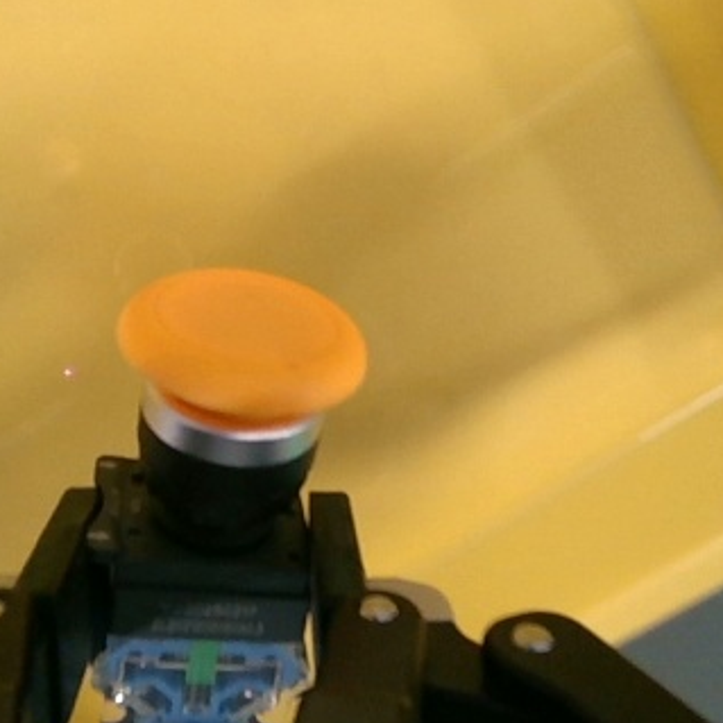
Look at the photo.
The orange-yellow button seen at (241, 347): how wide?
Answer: Around 3.6 centimeters, I'd say.
